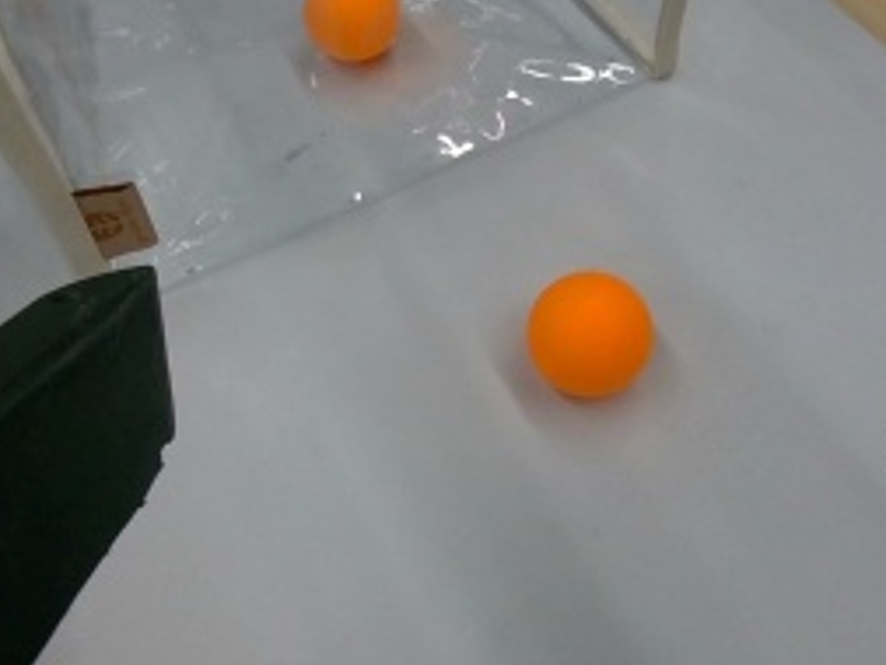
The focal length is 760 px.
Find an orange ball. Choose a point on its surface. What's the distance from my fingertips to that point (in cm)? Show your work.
Where the fingertips would meet: pixel (531, 292), depth: about 11.2 cm
Orange ball: pixel (351, 8), depth: about 30.5 cm
Forward = object depth - fingertip depth = 30.5 - 11.2 = 19.3 cm
Right of the fingertips: about -5.7 cm
Down from the fingertips: about -10.2 cm
Straight-line distance = sqrt(forward^2 + right^2 + down^2) = sqrt(19.3^2 + (-5.7)^2 + (-10.2)^2) = 22.6 cm
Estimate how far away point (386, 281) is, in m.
0.274
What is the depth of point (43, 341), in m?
0.067
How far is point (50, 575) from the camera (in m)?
0.063
